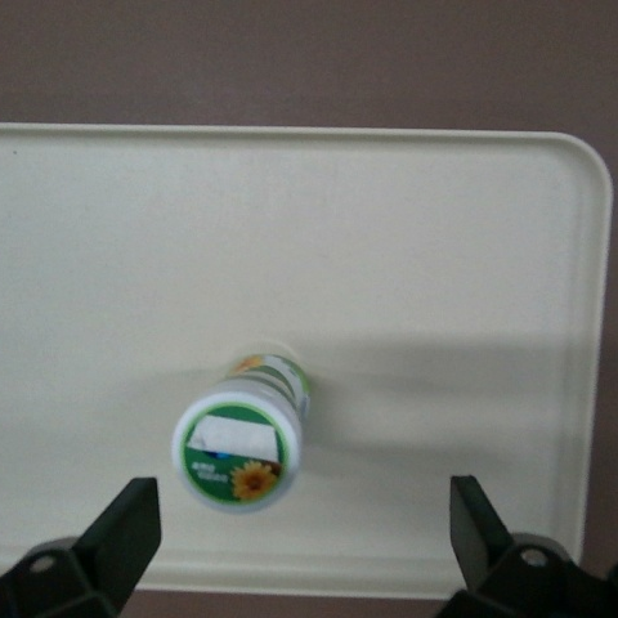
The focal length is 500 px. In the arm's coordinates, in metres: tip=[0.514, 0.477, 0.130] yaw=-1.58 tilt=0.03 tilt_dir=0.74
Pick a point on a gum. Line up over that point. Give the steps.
Gum: pixel (241, 444)
Going straight down, the gripper lands at: (328, 376)
Gap right in the picture ≈ -0.024 m
Gap up in the picture ≈ 0.006 m, after correcting for the viewing angle (in raw pixels, the point is below the landing spot)
Picture right, in the arm's axes = (cos(yaw), sin(yaw)) = (cos(-1.58), sin(-1.58)) = (-0.009, -1.000)
Picture up, in the arm's axes = (-sin(yaw), cos(yaw)) = (1.000, -0.009)
Move = gap right * picture right + gap up * picture up = -0.024 * (-0.009, -1.000) + 0.006 * (1.000, -0.009) = (0.006, 0.024) m
New position = tip + move = (0.514, 0.477) + (0.006, 0.024) = (0.520, 0.501) m
Length of the move = sqrt(0.006^2 + 0.024^2) = 0.025 m
Lined up already (within 0.02 m)? 0.025 >= 0.02, so no
